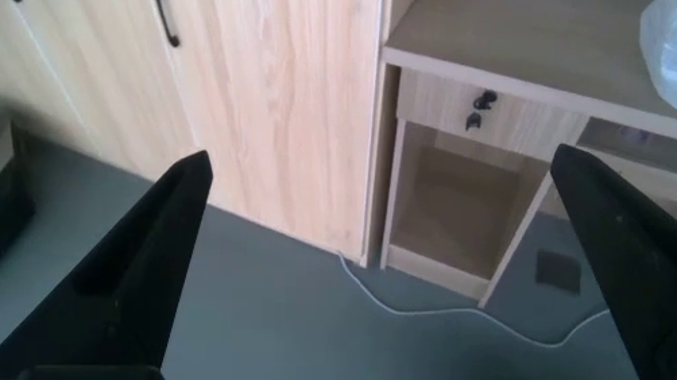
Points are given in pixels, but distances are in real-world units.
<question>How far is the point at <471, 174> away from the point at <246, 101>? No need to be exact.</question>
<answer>about 26 inches</answer>
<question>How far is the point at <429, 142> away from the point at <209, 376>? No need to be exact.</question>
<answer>about 32 inches</answer>
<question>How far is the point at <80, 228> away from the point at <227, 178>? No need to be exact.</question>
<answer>about 19 inches</answer>
